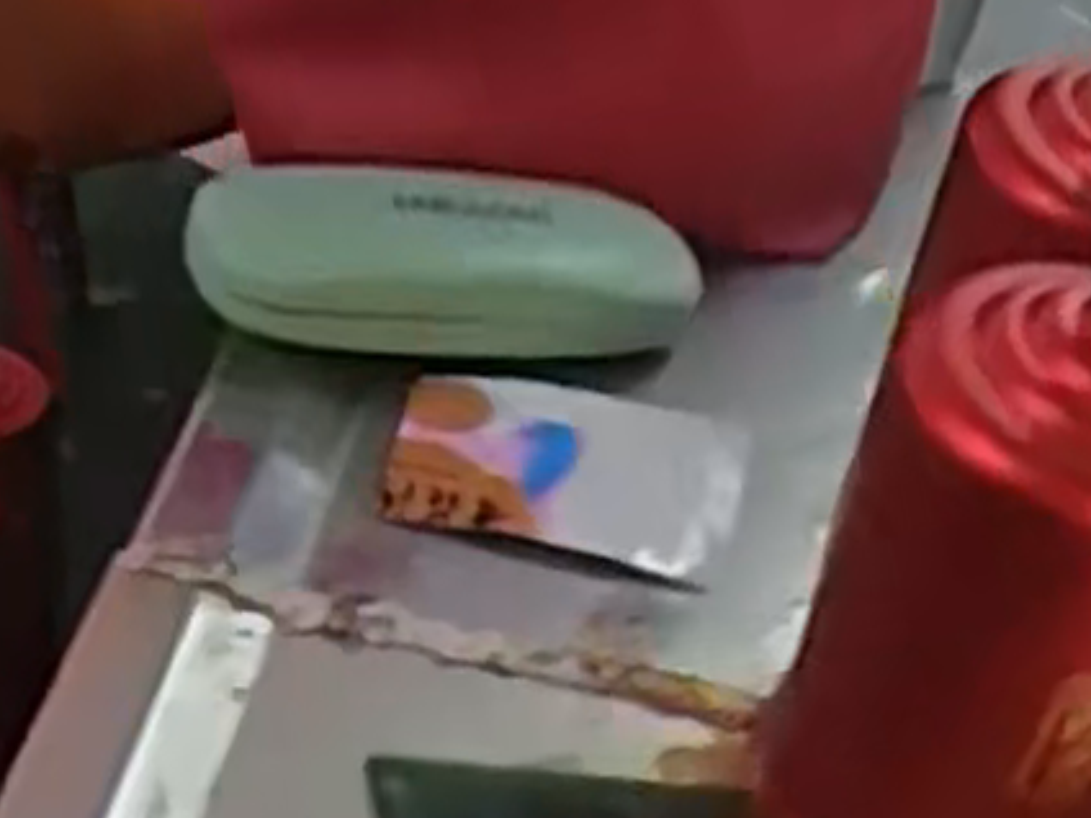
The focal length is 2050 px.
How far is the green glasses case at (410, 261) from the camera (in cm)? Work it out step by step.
Opposite edges: (182, 245), (702, 287)
Actual size ≈ 15.7 cm
Size in the image = √((702 − 182)² + (287 − 245)²) = 522 px
Depth = focal length × actual size ÷ size in the image = 2050 × 15.7 ÷ 522 = 61.7 cm
